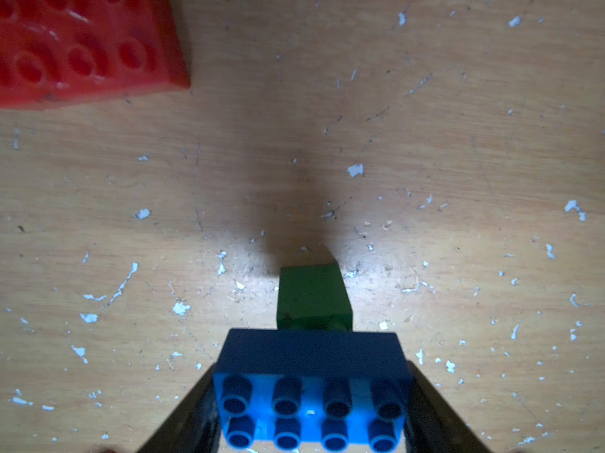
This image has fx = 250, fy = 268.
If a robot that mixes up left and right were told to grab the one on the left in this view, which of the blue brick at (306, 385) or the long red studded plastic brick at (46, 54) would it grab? the blue brick
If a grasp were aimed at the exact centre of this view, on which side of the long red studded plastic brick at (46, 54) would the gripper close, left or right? right
